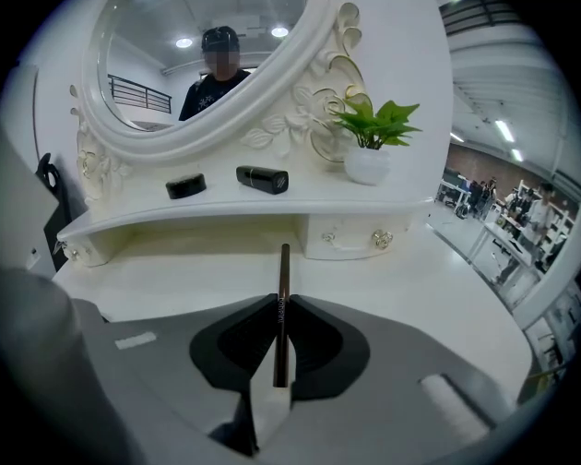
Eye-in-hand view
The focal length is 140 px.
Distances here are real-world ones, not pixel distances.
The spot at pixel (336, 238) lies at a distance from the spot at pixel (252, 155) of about 175 millimeters.
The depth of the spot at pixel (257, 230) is 241 millimeters.
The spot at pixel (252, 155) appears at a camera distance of 197 millimeters.
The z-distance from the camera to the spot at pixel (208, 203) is 120 millimeters.
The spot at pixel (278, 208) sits 120 millimeters from the camera.
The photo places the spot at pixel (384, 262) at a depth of 176 millimeters.
